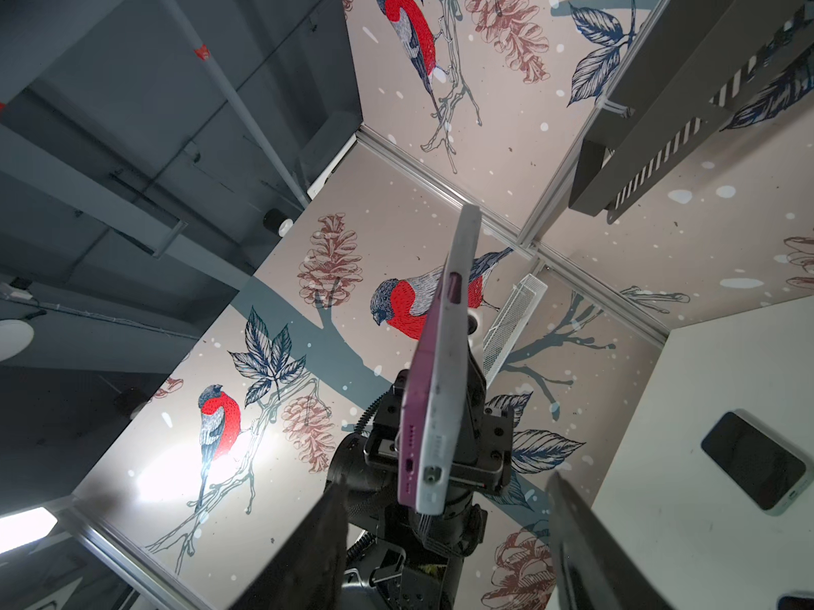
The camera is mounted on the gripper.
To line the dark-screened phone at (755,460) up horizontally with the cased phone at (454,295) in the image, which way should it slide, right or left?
Left.
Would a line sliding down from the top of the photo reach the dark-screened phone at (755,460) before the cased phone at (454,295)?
No.
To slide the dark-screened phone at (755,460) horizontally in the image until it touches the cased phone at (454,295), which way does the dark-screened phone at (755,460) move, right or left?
Left.
